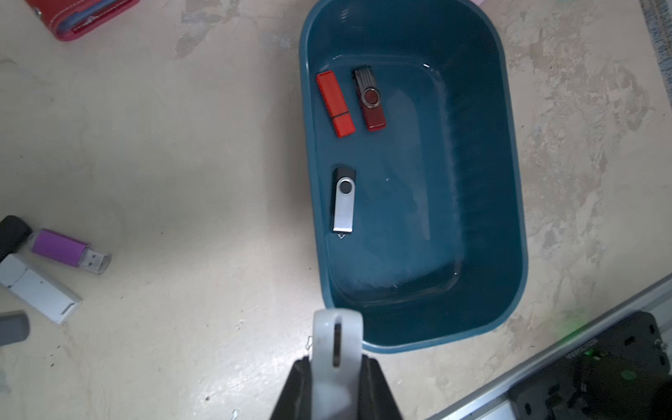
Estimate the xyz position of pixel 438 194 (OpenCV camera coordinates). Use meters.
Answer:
(0.101, -0.014, 0.271)

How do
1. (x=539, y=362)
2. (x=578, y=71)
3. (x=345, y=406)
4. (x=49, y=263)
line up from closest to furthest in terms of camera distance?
(x=345, y=406) → (x=49, y=263) → (x=539, y=362) → (x=578, y=71)

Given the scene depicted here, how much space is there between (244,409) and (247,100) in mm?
242

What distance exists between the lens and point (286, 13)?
253 mm

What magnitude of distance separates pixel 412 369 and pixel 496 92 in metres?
0.245

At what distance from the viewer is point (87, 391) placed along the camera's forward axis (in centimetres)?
20.6

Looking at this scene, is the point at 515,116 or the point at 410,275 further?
the point at 515,116

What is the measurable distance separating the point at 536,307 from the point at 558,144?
0.560 feet

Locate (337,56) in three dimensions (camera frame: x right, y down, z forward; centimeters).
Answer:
(0.1, -13.1, 25.8)

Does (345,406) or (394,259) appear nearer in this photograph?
(345,406)

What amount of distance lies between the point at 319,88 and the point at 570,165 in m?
0.290

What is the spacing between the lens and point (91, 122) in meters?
0.219

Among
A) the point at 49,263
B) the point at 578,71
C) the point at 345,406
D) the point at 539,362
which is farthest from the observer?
the point at 578,71

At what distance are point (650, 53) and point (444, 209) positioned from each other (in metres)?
0.352

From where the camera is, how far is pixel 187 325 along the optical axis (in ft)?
0.729

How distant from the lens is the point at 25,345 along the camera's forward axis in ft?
0.659

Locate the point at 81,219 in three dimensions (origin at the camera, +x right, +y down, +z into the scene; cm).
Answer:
(-19.3, 0.7, 21.3)

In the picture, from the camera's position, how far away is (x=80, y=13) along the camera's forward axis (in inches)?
8.49

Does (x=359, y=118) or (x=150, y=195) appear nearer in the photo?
(x=150, y=195)

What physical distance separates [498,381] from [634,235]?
9.38 inches

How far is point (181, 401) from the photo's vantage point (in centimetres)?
21.8

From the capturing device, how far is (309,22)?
0.645 feet

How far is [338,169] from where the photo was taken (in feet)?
0.817
